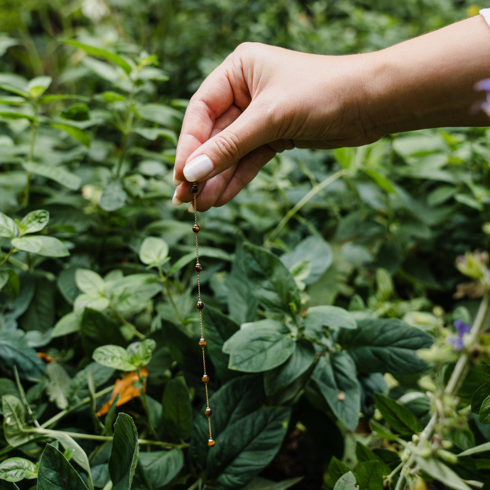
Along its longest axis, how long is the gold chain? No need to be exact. About 0.16 m.
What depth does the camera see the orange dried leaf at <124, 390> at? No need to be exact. Approximately 0.33 m.
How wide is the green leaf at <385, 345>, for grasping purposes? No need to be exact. Around 0.03 m, I'd say.
